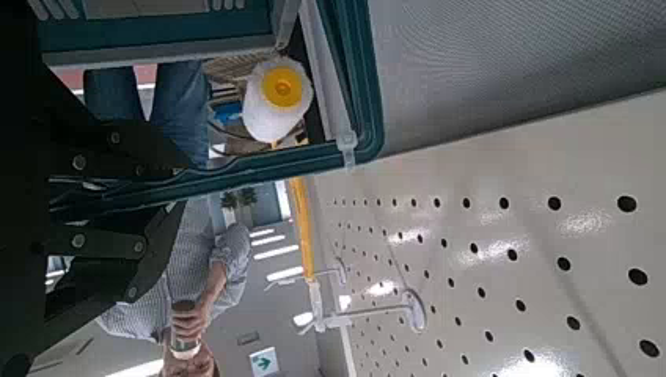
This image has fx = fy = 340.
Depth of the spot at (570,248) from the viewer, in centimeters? 15.4 centimeters.
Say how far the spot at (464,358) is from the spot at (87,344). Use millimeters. 3865 millimeters.
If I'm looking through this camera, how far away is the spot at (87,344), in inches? 120.3 inches.
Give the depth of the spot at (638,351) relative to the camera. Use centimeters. 13.6 centimeters.
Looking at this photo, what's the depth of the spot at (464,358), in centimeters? 24.6 centimeters.
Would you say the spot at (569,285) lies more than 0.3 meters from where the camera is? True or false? False.
